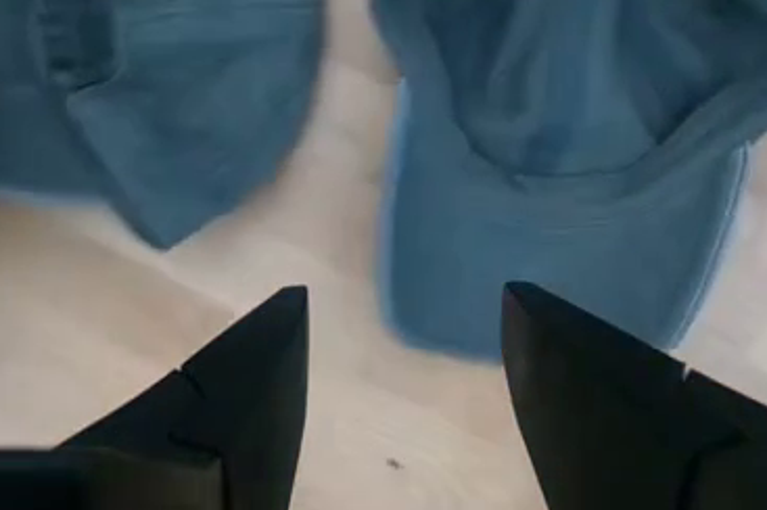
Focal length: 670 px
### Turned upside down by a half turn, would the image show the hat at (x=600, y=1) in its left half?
yes

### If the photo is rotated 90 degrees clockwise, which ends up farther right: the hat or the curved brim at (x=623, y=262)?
the hat

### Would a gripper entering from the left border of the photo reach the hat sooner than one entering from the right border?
no

